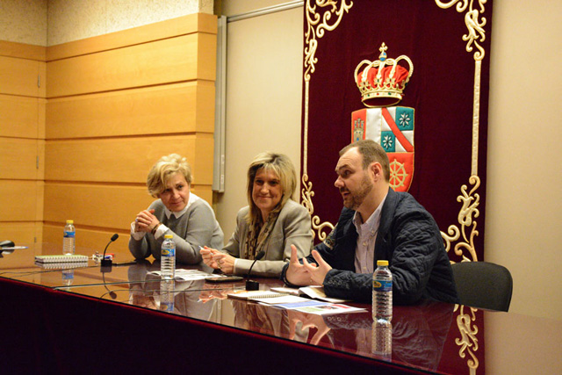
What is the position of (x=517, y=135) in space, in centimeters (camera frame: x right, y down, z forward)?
(135, -30, 355)

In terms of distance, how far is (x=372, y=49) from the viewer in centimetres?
410

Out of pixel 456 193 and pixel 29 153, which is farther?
pixel 29 153

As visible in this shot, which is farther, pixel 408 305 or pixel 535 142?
pixel 535 142

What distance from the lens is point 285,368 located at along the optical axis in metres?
1.72

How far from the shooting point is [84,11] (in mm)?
6211

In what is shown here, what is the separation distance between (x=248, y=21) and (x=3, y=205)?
11.2 feet

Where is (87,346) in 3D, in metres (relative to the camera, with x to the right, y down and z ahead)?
(-0.76, 0.62, 2.44)

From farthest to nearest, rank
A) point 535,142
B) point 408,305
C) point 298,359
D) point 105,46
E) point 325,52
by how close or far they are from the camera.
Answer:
point 105,46 > point 325,52 > point 535,142 > point 408,305 > point 298,359

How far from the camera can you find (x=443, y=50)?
3.78 m

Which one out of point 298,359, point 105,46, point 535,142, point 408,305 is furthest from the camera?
point 105,46

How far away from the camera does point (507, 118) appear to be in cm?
358

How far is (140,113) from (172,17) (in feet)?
2.93

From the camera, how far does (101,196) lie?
595cm

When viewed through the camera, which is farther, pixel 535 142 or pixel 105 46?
pixel 105 46

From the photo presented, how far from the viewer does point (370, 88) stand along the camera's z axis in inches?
159

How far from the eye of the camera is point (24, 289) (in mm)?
2678

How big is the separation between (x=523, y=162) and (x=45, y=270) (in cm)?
263

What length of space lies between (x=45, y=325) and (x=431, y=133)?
243 cm

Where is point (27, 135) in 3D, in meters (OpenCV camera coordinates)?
(-2.71, -0.55, 6.66)

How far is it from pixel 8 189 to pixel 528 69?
17.5ft

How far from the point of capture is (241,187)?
512 centimetres

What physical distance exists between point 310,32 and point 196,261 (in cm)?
197
